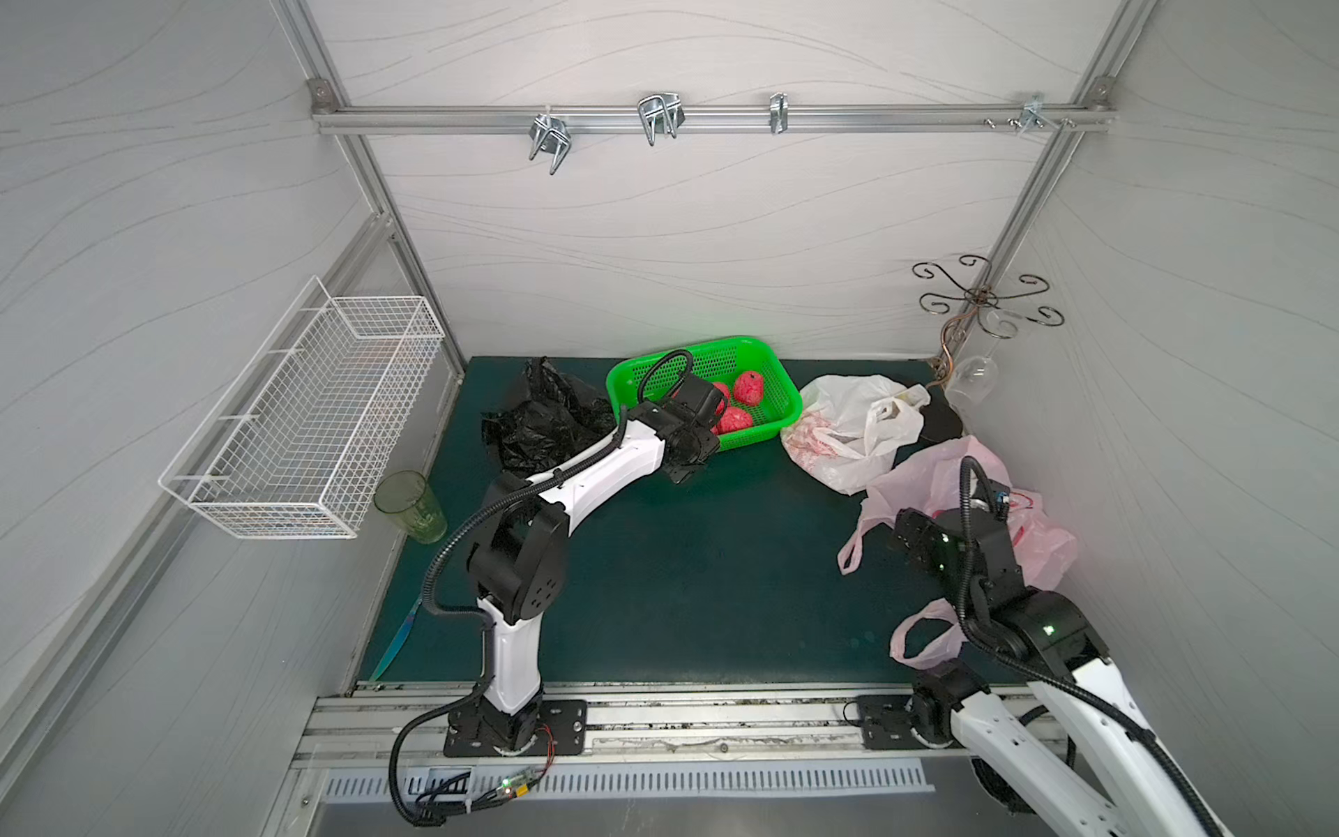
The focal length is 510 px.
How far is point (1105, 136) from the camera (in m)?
0.816
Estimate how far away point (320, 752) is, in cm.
73.0
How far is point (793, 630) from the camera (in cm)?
81.6
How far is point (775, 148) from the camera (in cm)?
89.5
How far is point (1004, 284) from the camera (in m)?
1.069
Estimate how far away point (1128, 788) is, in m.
0.440
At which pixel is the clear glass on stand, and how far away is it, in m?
(976, 375), 0.892 m
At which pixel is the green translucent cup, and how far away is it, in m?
(406, 493), 0.857 m
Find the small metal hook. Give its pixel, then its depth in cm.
(778, 117), 80.2 cm
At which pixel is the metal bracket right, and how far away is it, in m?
(1032, 111), 0.782 m
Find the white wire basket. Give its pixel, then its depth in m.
(298, 446), 0.696 m
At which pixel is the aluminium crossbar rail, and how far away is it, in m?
(326, 118), 0.786 m
